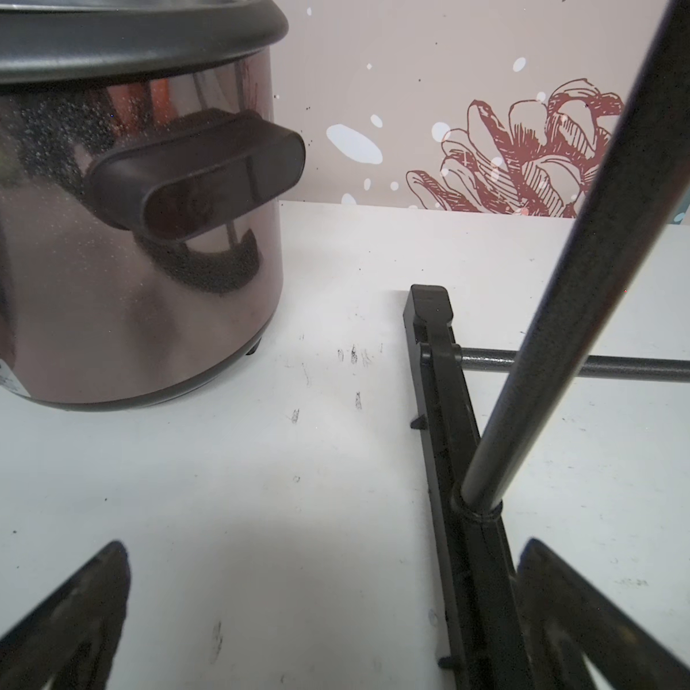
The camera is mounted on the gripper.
Question for the scene: gripper goes 100 mm ahead in its facing direction — is the cooker pot at (39, 240) still beyond it?

no

Is the cooker pot at (39, 240) right of the gripper or left of it?

left

What is the up/down distance the TCP must travel in the tool frame to align with the cooker pot at (39, 240) in millimetres?

55 mm up

